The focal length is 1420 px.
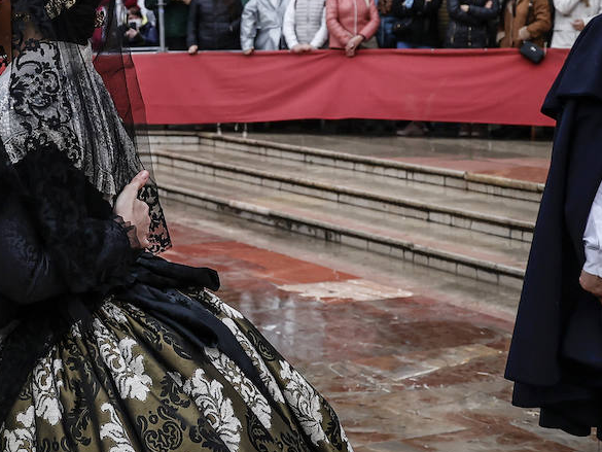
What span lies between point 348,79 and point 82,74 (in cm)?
1117

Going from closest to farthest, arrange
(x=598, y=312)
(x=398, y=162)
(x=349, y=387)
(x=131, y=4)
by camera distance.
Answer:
(x=598, y=312) → (x=349, y=387) → (x=398, y=162) → (x=131, y=4)

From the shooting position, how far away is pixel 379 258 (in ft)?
29.6

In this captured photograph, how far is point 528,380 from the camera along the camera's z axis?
3.59 m

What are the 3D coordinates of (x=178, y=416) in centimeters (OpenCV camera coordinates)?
(-22, 34, 250)

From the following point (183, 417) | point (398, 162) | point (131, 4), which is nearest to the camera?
point (183, 417)

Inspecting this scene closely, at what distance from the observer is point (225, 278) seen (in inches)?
322

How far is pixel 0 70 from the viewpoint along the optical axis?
2.64 metres

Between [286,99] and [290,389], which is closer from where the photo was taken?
[290,389]

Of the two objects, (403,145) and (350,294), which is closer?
(350,294)

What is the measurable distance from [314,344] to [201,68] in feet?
26.5

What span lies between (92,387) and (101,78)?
1.98 ft

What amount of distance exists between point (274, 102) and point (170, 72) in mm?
1189

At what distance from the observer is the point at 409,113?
1335cm

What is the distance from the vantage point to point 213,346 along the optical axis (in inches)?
104

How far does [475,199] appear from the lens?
9.96 meters

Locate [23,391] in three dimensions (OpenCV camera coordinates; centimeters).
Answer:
(-50, 30, 252)

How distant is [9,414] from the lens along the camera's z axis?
98.8 inches

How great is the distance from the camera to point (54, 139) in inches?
99.3

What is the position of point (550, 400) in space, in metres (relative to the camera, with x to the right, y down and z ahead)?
(0.62, 0.43, 3.63)

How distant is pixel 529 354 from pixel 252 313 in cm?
369

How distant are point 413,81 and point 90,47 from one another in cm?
1079

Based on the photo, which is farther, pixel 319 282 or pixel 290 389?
pixel 319 282
